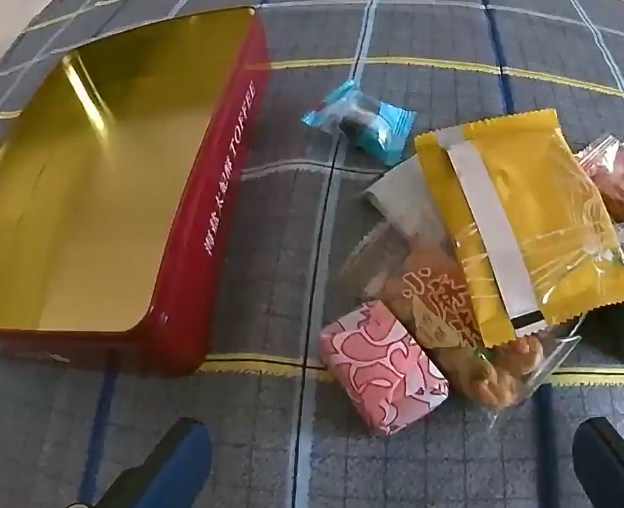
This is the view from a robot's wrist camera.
1. Please estimate how far the yellow packet at (524,218) lies from the pink candy at (384,373).
Options: 15.9 centimetres | 8.0 centimetres | 62.7 centimetres | 31.5 centimetres
8.0 centimetres
2. Which of the yellow packet at (524,218) and the table at (535,31) is at the greater distance from the camera?
Options: the yellow packet | the table
the table
3. How far does the table at (535,31) sit from the red toffee tin at (66,211)?
Options: 8.6 centimetres | 82.9 centimetres | 38.9 centimetres | 18.3 centimetres
38.9 centimetres
4. Quick one: depth of the pink candy at (384,373)?
Options: 15.2 centimetres | 36.9 centimetres | 9.7 centimetres | 23.7 centimetres
15.2 centimetres
5. Which is closer to where the photo was taken from, the spot at (293,6) or the spot at (79,36)?
Options: the spot at (79,36) | the spot at (293,6)
the spot at (293,6)
6. Looking at this photo, what's the depth of the red toffee tin at (66,211)?
Options: 26.1 centimetres | 124.9 centimetres | 12.0 centimetres | 57.1 centimetres
26.1 centimetres
7. Estimate depth: the spot at (373,438).
Options: 8.2 centimetres | 16.1 centimetres
16.1 centimetres
8. Looking at this photo, is the spot at (339,488) farther from the camera than the spot at (258,40)?
Options: Yes | No
No
